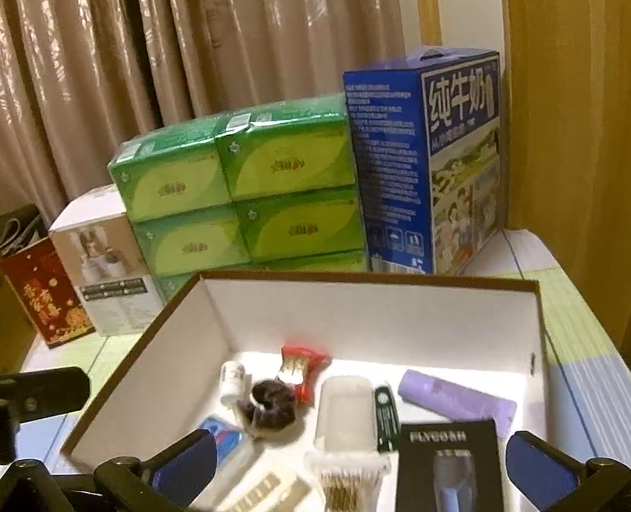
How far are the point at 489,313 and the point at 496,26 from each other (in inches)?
16.20

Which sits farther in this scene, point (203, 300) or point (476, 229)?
point (476, 229)

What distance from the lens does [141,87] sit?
1240 mm

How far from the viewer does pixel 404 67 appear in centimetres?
39.6

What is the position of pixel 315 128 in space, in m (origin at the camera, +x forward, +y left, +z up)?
(0.422, 0.002, 0.126)

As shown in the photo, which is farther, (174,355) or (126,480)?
(174,355)

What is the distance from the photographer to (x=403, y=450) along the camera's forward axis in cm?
30.5

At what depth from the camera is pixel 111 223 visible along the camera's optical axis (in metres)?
0.487

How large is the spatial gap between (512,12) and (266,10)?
929 mm

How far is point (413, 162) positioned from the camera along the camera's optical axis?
0.430 meters

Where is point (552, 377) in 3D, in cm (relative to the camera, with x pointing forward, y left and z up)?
(38.3, -23.6, -11.6)

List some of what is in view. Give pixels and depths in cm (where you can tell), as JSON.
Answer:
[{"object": "black FLYCO box", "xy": [449, 484], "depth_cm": 27.0}, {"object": "purple tube", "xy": [455, 399], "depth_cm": 36.1}, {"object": "clear case", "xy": [347, 408]}, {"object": "blue milk carton", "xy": [425, 162], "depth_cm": 42.5}]

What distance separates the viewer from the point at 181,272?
528 millimetres

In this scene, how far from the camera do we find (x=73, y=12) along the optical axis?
1.124 m

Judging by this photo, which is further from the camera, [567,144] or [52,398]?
[567,144]

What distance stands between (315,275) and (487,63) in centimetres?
34.4

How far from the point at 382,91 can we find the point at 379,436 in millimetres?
324

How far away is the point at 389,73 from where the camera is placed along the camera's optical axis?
0.395 meters
